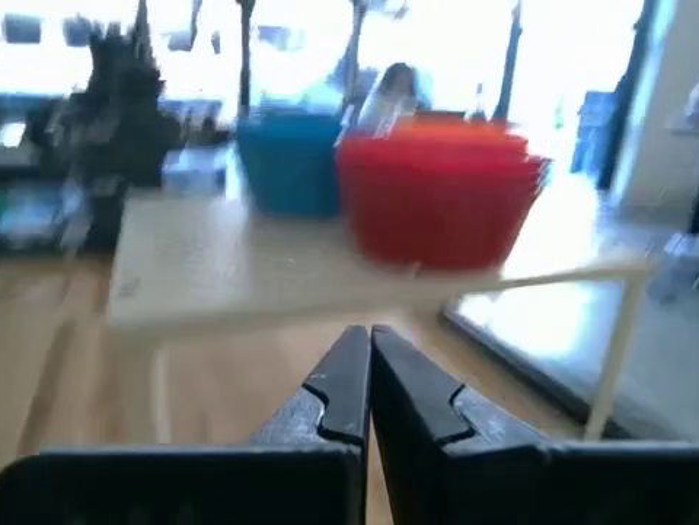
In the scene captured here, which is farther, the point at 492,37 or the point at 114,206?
the point at 492,37

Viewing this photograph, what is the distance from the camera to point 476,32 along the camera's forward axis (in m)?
3.881

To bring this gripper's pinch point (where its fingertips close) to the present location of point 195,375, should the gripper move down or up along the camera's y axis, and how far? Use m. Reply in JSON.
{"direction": "down", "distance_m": 0.082}

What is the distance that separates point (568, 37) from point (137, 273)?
459.7cm

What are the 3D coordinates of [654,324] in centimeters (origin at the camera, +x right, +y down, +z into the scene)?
(150.6, 30.7, 239.0)

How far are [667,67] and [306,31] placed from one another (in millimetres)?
2887

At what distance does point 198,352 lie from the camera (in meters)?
0.449

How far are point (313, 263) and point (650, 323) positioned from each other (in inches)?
103.93

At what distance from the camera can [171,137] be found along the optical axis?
0.562m

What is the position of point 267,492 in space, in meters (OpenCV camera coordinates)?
(-0.006, 0.017, 0.034)

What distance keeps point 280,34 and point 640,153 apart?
10.310 ft

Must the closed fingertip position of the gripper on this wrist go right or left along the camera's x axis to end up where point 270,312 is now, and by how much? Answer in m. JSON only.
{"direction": "left", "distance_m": 0.041}

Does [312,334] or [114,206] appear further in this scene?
[114,206]

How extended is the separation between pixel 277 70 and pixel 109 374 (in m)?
3.434

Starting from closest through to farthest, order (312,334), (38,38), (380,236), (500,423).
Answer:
(500,423)
(380,236)
(312,334)
(38,38)

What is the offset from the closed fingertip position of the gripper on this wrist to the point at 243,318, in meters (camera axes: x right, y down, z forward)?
(-0.053, 0.006, 0.098)

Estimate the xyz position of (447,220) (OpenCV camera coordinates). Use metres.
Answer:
(0.049, -0.021, 0.240)

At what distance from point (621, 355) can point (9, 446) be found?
427 millimetres

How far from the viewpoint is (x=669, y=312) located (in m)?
2.526

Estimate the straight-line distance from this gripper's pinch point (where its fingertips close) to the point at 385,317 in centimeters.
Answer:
45.0

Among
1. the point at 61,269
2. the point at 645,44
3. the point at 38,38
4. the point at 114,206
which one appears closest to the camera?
the point at 61,269

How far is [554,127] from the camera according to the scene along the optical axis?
4.239 meters

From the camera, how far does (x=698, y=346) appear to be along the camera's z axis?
220.8 cm

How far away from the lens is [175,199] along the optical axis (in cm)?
37.4

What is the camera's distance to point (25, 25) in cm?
197.0

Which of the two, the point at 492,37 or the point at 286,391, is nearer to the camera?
the point at 286,391

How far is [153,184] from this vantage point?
2.163ft
